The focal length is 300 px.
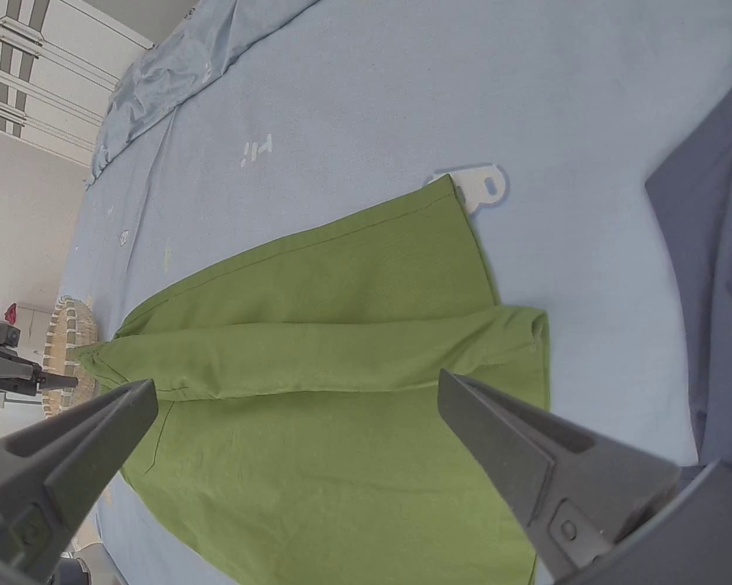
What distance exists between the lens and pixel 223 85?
1.233 feet

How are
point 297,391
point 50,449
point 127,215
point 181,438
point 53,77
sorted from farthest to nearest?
point 53,77 > point 127,215 > point 181,438 > point 297,391 > point 50,449

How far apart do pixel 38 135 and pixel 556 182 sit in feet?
8.53

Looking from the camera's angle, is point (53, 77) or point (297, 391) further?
point (53, 77)

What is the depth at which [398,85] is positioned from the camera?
0.22 meters

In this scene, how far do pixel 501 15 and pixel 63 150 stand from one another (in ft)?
8.56

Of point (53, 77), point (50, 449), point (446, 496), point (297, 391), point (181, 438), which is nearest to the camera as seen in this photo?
point (50, 449)

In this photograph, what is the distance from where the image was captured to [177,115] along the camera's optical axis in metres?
0.46

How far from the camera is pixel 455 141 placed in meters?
0.19

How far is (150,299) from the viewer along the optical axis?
34.0cm

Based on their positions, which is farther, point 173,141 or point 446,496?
point 173,141

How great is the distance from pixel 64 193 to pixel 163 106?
7.636 feet

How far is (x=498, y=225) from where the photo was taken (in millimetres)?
175

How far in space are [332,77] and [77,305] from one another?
586 millimetres

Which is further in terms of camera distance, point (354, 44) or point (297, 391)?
point (354, 44)

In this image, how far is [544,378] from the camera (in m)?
0.15

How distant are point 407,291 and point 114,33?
55.84 inches

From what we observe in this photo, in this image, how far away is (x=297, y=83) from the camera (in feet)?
0.93

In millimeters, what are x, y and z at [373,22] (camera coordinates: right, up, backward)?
(24, 270, -242)

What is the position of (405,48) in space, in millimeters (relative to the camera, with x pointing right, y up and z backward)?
(47, 208, -219)

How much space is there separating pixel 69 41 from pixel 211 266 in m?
1.41

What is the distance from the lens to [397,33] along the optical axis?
0.23 m

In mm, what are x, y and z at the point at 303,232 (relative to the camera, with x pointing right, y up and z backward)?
(-50, 48, -239)
